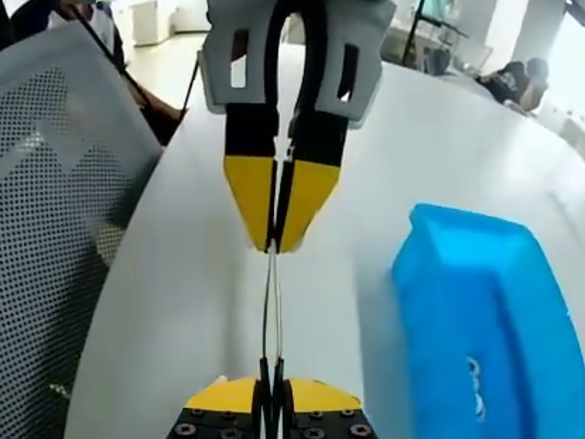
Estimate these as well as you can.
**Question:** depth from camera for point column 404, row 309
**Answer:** 17.3 cm

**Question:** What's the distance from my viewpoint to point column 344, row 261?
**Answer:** 20.2 cm

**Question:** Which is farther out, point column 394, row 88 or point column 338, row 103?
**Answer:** point column 394, row 88

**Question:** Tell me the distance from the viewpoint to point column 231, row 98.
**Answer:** 11.3 cm

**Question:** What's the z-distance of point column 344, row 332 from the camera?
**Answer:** 16.4 cm

